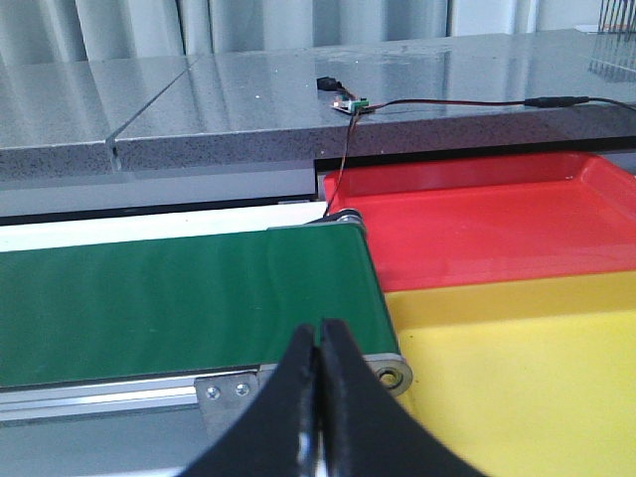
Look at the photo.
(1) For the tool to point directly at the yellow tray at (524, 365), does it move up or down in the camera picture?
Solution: Down
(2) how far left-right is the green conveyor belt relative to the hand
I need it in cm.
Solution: 8.3 centimeters to the left
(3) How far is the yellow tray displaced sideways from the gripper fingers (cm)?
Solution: 13.9 centimeters to the right
